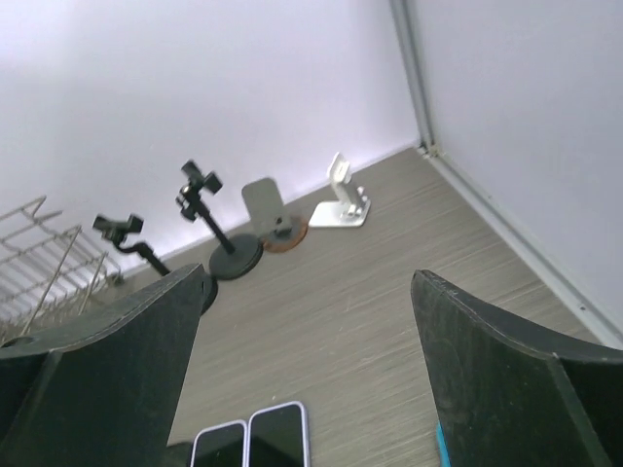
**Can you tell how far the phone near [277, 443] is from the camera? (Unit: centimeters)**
~43.7 cm

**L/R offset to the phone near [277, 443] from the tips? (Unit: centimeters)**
Left 3.8 cm

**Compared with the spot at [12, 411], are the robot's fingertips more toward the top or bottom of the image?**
Top

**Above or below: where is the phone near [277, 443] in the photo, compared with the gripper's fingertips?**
Below

